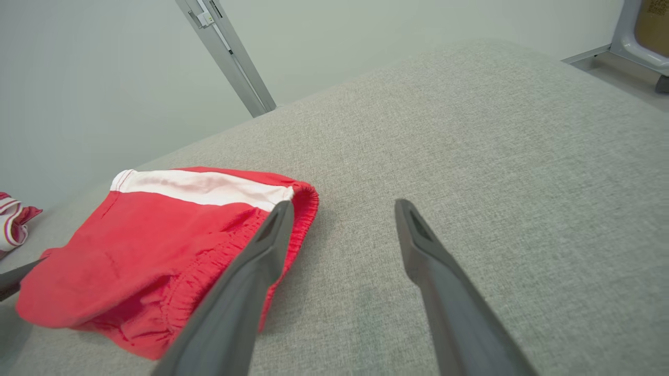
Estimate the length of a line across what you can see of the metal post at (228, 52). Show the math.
Actual size ≈ 7.1 cm
Opposite edges: (215, 61), (242, 43)
Apparent size = √((242 − 215)² + (61 − 43)²) = 32 px
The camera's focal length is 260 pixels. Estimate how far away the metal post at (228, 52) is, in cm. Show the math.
Distance = focal length × actual size ÷ apparent size = 260 × 7.1 ÷ 32 = 57.7 cm
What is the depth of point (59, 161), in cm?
63.1
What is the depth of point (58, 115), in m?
0.556
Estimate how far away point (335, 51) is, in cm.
58.0
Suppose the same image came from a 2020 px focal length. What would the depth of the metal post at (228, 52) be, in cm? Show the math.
Distance = focal length × actual size ÷ apparent size = 2020 × 7.1 ÷ 32 = 448.2 cm
